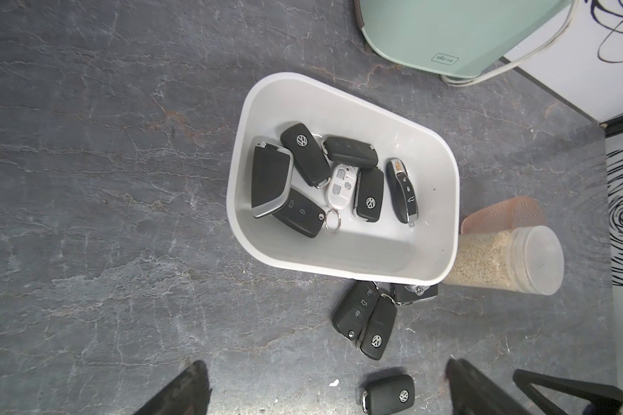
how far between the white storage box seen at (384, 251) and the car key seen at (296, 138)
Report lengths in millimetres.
~166 mm
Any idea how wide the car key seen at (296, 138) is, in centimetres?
~3.4 cm
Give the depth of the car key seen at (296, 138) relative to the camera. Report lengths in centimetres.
~27.4 cm
